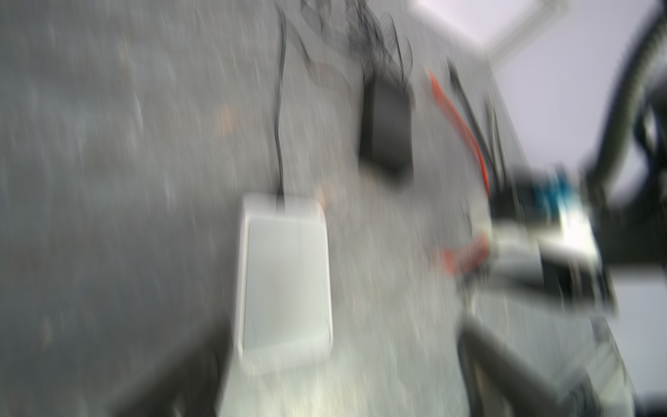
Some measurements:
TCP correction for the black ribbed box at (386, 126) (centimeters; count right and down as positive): 6.4, -3.8
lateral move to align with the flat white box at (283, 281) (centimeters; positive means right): -3.9
